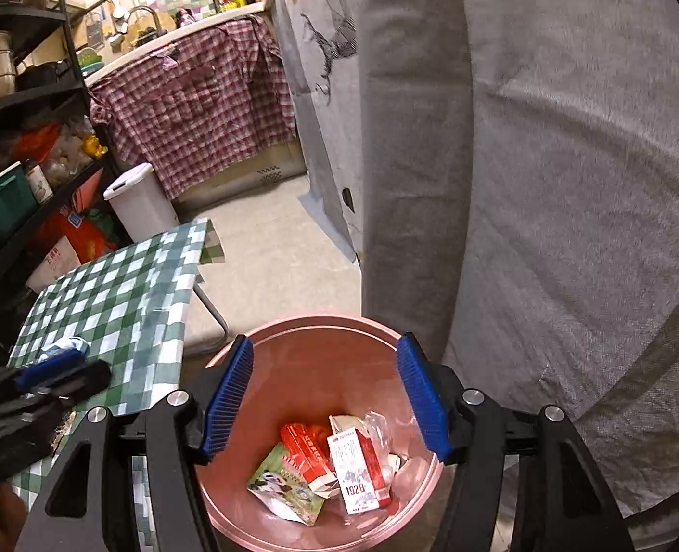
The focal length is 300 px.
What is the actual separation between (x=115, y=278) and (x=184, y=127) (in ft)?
2.816

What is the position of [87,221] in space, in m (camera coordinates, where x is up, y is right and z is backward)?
(0.194, -0.924, -0.782)

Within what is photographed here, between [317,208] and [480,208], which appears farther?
[317,208]

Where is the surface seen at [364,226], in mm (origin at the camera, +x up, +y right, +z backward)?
(59, 30, -349)

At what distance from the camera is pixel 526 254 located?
0.173 meters

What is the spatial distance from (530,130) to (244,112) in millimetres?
1150

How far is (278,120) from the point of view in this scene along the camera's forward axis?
1096 millimetres

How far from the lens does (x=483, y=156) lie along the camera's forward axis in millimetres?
194

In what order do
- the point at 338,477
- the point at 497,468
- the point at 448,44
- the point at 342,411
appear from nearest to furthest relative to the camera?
the point at 497,468 < the point at 448,44 < the point at 338,477 < the point at 342,411

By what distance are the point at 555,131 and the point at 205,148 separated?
48.25 inches

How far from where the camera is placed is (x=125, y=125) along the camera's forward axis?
2.757 feet

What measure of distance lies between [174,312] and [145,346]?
5.6 cm

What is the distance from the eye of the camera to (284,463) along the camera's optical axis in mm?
333

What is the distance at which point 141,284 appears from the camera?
1.201 ft

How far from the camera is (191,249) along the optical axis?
41.3 cm

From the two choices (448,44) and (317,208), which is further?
(317,208)

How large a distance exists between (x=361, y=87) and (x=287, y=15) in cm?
47.8

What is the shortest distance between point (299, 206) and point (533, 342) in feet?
3.372

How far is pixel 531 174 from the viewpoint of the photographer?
0.146m

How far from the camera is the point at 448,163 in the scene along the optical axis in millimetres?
226

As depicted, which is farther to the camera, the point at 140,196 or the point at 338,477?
the point at 140,196

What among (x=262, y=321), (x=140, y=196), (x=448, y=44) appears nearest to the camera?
(x=448, y=44)

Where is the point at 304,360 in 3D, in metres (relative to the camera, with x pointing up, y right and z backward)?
(-0.102, -0.041, -0.346)
